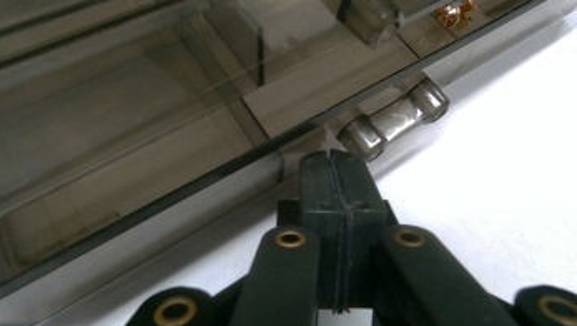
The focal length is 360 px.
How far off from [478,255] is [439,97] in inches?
2.07

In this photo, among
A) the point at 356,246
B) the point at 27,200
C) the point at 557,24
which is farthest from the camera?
the point at 557,24

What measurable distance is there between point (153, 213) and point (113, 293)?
4.3 cm

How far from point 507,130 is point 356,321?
8.8 centimetres

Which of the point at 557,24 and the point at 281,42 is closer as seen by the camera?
the point at 281,42

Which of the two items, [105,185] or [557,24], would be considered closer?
[105,185]

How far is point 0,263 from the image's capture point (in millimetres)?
91

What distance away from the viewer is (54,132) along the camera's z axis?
0.319 ft

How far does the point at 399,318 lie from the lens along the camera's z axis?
6.2cm

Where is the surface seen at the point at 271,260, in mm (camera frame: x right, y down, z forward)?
(-3, 17, 62)

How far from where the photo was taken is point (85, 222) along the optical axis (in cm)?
10.4

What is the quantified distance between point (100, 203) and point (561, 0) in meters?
0.160

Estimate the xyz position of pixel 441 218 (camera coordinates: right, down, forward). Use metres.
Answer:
(0.049, 0.018, 0.114)

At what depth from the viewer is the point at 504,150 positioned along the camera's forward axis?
0.414 ft

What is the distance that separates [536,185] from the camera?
121 mm

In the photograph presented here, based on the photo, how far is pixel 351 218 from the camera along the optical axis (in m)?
0.071

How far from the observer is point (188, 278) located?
0.101m
